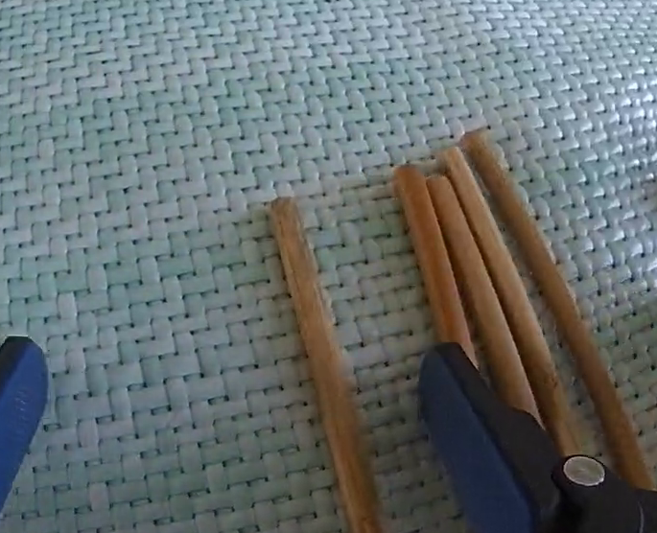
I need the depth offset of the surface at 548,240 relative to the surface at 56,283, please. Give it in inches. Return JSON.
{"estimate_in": 0.9}
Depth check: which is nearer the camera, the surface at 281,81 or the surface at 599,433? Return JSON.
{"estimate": "surface at 599,433"}
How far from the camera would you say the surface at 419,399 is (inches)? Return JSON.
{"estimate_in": 4.8}
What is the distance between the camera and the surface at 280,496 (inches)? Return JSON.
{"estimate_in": 4.5}
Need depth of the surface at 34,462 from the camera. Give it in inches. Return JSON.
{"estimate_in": 4.2}
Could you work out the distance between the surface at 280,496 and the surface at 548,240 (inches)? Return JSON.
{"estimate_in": 3.5}
